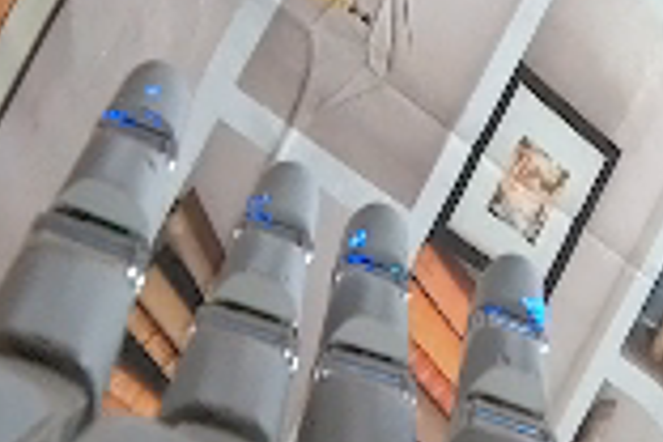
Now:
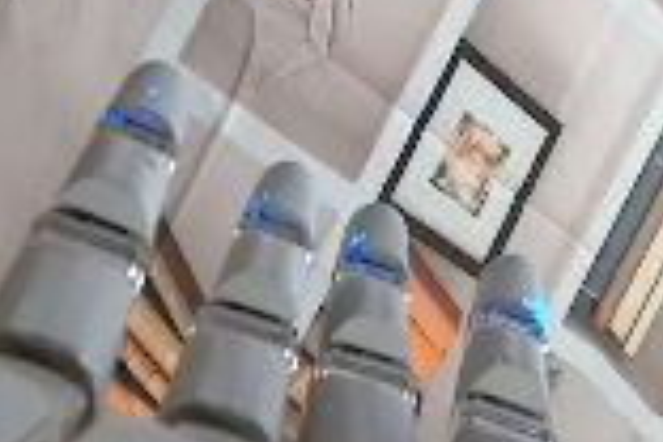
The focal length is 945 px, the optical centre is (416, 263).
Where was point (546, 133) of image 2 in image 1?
[604, 158]
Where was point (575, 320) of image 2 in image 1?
[632, 349]
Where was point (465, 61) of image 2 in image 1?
[523, 86]
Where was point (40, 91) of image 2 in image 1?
hidden
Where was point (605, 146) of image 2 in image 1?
out of view
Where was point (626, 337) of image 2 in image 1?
out of view
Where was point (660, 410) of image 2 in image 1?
out of view
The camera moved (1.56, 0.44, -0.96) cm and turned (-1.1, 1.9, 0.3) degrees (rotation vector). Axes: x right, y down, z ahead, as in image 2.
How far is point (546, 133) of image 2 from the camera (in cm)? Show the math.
Same point in image 1: (604, 158)
Lens distortion: small, but non-square pixels can throw off triangulation
Depth ≈ 61.9 cm
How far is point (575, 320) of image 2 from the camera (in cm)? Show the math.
Same point in image 1: (632, 349)
Lens distortion: small, but non-square pixels can throw off triangulation
Depth ≈ 66.3 cm
